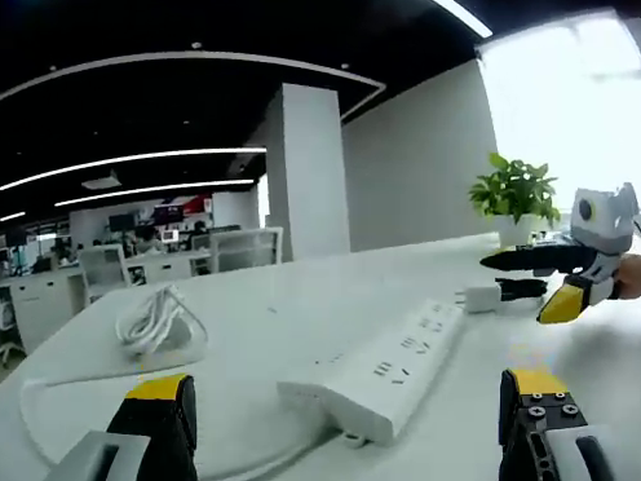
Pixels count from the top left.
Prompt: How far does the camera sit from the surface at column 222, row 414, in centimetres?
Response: 16.6cm

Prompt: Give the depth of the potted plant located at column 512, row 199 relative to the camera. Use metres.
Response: 0.775m

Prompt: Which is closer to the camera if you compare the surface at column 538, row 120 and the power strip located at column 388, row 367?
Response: The power strip located at column 388, row 367

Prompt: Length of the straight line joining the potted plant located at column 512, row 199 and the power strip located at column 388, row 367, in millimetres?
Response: 894mm

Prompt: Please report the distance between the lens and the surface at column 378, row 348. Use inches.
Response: 7.9in

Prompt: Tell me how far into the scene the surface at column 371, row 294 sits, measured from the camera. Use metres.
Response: 0.485m

